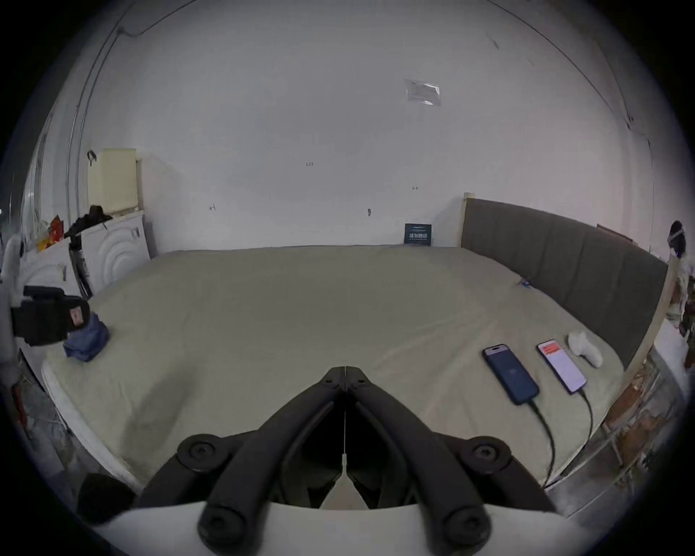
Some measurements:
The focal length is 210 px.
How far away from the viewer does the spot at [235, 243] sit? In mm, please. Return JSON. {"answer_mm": 1164}
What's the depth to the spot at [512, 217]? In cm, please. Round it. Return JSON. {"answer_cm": 68}
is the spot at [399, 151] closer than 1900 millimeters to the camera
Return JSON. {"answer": true}
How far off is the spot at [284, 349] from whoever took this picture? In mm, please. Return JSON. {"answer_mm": 381}
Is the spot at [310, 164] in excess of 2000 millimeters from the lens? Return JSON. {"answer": false}
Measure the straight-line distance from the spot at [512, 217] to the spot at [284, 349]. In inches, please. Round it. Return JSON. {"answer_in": 38}
